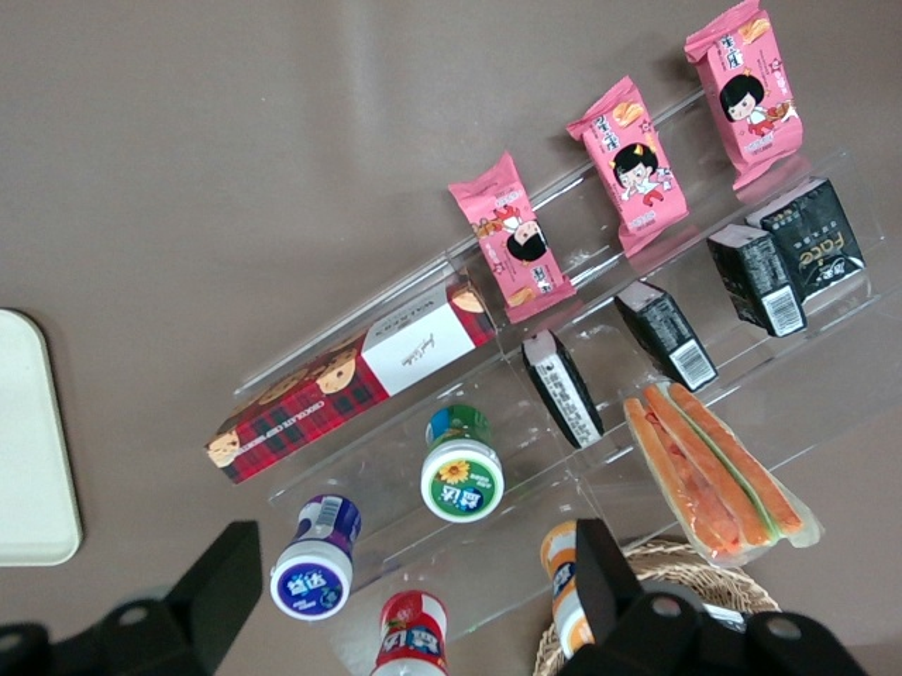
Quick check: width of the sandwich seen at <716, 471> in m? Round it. 0.05
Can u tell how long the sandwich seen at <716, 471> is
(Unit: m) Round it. 0.12
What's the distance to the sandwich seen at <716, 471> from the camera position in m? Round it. 0.30
